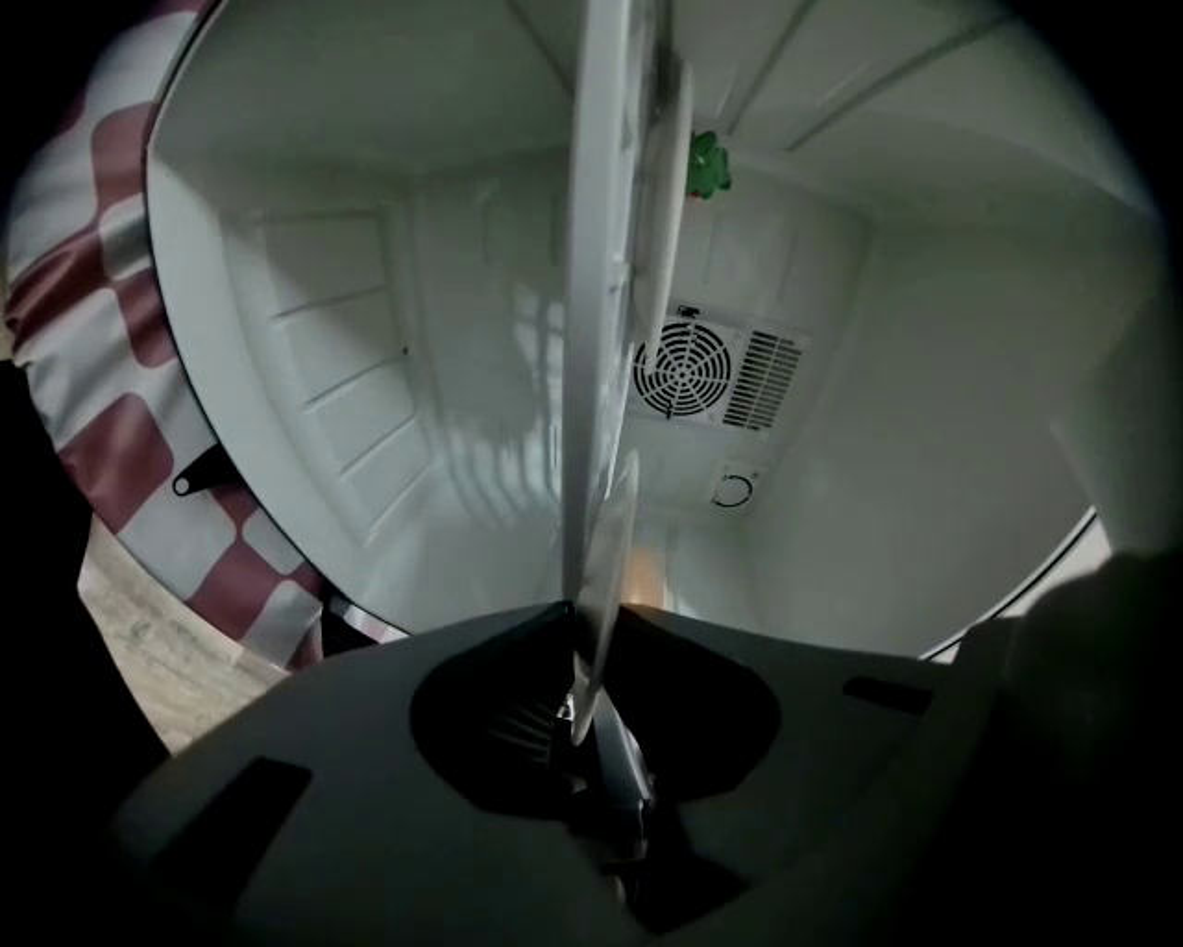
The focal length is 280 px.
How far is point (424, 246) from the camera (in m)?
0.183
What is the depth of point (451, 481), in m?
0.331
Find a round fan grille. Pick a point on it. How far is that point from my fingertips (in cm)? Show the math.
Where the fingertips would meet: pixel (612, 598), depth: about 11.0 cm
Round fan grille: pixel (692, 372), depth: about 22.0 cm
Ahead = object depth - fingertip depth = 22.0 - 11.0 = 11.0 cm
Right of the fingertips: about 7.4 cm
Down from the fingertips: about -13.5 cm
Distance = sqrt(ahead^2 + right^2 + down^2) = sqrt(11.0^2 + 7.4^2 + (-13.5)^2) = 18.9 cm
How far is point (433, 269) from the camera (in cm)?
19.7
